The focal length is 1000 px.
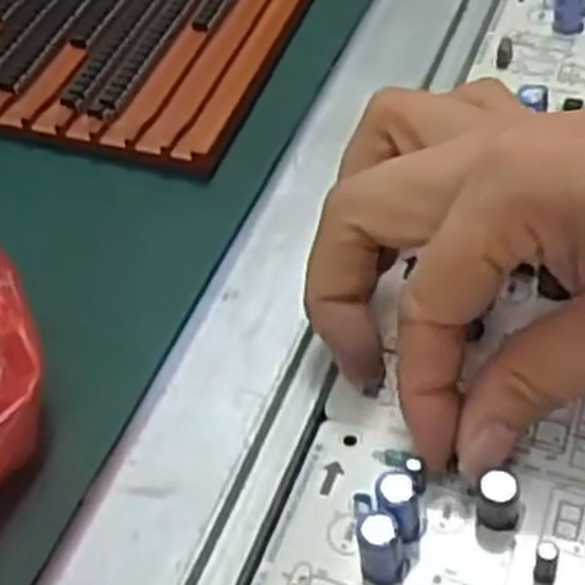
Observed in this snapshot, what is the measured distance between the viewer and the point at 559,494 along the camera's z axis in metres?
0.26

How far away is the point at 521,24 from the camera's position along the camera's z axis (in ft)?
1.26

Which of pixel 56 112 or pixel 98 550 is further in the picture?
pixel 56 112

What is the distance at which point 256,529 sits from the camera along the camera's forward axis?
0.25 meters

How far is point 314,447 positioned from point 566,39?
0.20 meters

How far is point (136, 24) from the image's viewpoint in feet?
1.24

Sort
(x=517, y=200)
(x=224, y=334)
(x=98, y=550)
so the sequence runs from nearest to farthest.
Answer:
(x=517, y=200) < (x=98, y=550) < (x=224, y=334)

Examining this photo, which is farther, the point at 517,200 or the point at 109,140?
the point at 109,140

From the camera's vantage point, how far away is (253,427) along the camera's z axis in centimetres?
26.5

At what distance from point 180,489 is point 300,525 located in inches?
1.25

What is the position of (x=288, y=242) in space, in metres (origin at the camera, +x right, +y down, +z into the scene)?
(-0.001, -0.016, 0.310)

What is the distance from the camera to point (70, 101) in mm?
351

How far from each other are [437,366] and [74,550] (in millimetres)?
100

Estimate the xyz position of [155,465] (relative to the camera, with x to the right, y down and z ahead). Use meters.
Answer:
(-0.036, 0.045, 0.262)

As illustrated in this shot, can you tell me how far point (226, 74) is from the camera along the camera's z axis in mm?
360

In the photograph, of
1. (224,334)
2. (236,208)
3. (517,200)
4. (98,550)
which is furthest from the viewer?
(236,208)

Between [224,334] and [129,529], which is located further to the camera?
[224,334]

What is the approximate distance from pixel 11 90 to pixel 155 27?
60 millimetres

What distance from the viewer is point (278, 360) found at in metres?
0.28

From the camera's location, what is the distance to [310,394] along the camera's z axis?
0.28 meters

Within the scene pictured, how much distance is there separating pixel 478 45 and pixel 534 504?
190 mm

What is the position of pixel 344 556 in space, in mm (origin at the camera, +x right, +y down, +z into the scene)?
(13, 65, 251)

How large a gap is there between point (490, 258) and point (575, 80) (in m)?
0.16
